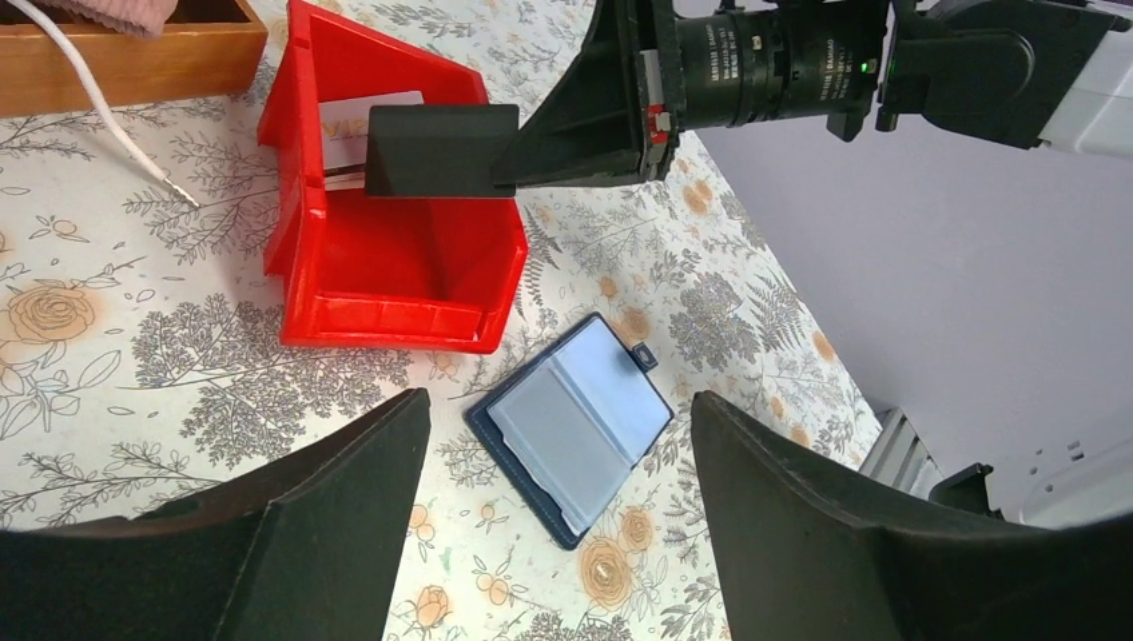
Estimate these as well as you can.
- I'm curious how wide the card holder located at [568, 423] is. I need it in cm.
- Close to 10.1 centimeters.
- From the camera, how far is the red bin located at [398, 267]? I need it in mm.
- The red bin located at [398, 267] sits about 357 millimeters away.
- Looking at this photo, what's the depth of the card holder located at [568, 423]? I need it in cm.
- 37.3 centimeters or so.
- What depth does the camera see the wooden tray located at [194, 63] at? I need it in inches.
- 12.0 inches, roughly.
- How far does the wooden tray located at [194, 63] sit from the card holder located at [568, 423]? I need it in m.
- 0.294 meters
